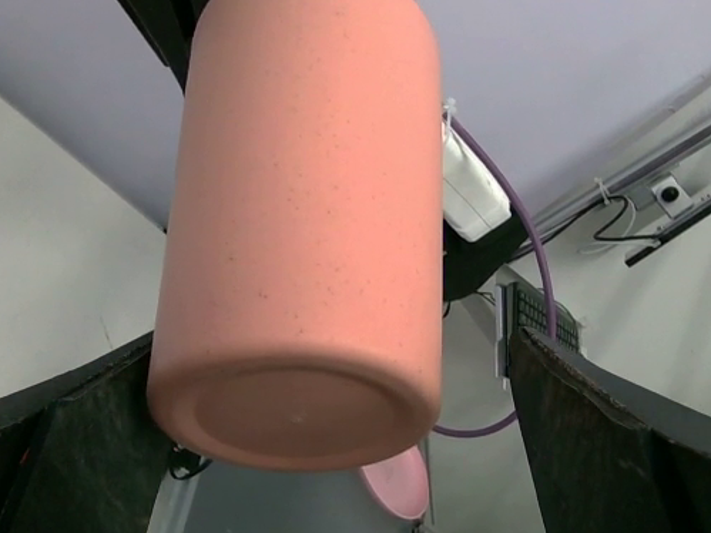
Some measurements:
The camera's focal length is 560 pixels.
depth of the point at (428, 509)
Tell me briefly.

Around 970 mm.

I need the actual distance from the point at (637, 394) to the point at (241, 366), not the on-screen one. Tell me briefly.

Around 69 mm, point to point.

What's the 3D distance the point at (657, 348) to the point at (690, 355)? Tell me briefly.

Around 73 mm.

